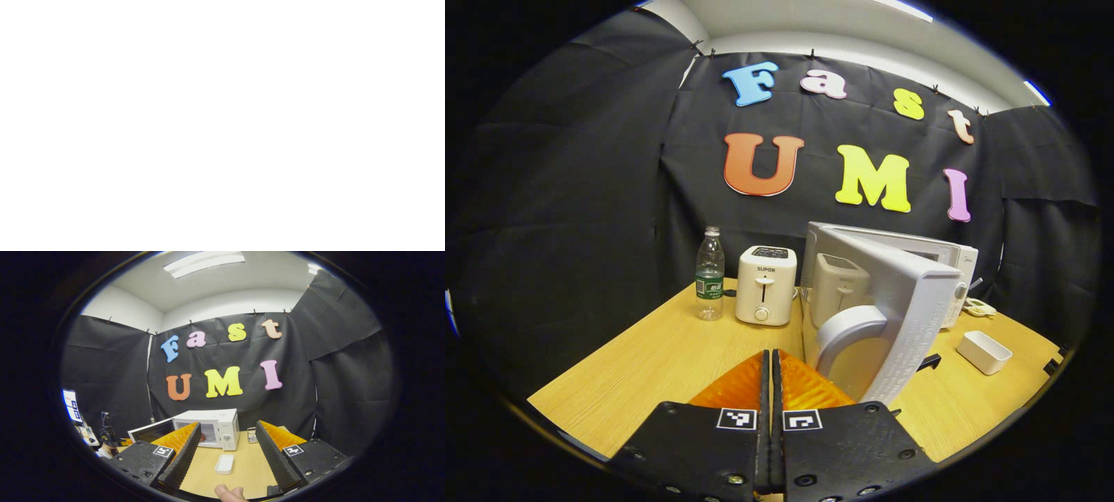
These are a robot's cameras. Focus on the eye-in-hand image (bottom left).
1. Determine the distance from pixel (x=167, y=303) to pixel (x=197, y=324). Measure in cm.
135
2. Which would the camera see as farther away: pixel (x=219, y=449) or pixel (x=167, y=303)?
pixel (x=167, y=303)
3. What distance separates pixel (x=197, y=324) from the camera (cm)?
121
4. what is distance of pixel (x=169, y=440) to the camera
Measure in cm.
9
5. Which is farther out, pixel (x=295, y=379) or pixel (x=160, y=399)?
pixel (x=160, y=399)
